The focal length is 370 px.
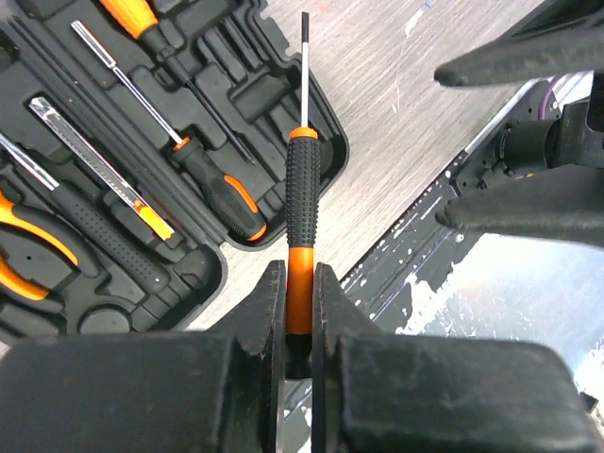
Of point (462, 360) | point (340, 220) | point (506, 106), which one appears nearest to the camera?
point (462, 360)

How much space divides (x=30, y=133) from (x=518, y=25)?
0.277m

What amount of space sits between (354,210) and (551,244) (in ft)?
1.149

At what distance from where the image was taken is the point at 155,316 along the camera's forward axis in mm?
310

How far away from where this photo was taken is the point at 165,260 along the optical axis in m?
0.298

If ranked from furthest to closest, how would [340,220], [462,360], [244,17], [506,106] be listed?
[506,106] > [340,220] > [244,17] > [462,360]

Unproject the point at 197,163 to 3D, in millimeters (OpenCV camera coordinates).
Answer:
(-81, -50, 285)

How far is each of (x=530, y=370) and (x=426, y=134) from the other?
1.365ft

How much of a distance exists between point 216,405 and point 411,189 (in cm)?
40.8

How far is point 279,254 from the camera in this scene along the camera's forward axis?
359mm

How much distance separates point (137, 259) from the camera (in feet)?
0.929

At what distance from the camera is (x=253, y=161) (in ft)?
1.012

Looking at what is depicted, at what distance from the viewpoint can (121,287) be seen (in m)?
0.283

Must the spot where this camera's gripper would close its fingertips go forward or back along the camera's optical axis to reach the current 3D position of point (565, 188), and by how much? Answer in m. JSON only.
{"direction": "back", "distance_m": 0.020}

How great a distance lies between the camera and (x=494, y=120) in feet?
1.488

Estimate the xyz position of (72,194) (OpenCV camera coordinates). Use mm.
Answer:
(-163, -24, 259)

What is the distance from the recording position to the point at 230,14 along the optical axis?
0.288 metres

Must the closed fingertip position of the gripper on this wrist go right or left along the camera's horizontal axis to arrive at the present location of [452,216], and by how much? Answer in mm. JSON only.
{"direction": "right", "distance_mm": 55}

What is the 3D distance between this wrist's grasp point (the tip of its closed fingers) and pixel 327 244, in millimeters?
231

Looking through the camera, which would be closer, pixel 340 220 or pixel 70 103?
pixel 70 103

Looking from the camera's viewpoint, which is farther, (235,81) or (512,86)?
(512,86)

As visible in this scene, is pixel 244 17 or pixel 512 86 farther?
pixel 512 86

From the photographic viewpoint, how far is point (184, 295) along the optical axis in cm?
31.7

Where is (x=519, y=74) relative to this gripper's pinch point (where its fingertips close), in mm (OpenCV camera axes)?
(63, -60, -47)

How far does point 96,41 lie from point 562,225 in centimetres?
29.0

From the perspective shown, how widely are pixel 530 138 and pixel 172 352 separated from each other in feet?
1.567

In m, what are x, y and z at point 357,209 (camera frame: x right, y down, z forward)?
(0.057, -0.020, 0.388)
